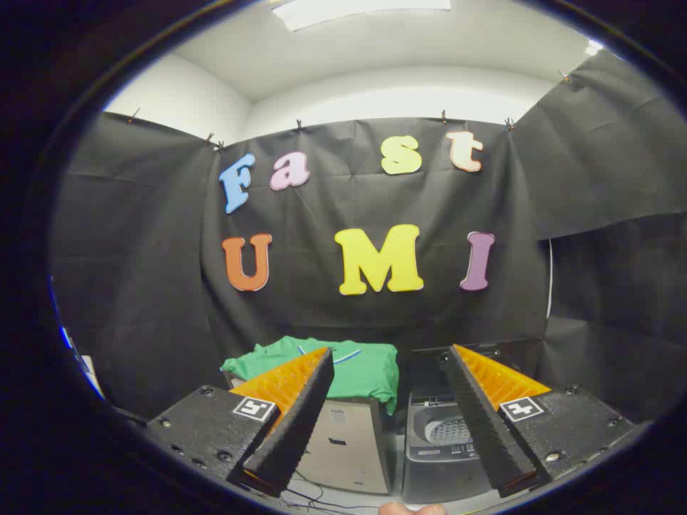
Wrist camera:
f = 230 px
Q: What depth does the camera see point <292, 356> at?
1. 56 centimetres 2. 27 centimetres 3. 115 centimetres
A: 1
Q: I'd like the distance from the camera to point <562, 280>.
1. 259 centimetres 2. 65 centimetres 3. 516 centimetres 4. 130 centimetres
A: 2
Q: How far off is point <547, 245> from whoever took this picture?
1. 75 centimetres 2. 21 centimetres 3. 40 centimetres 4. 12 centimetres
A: 1
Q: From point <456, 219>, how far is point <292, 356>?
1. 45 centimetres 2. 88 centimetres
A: 2
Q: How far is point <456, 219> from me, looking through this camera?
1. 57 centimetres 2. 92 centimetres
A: 2
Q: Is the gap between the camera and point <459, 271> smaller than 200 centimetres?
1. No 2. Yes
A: 2
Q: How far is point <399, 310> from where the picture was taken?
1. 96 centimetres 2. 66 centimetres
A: 1
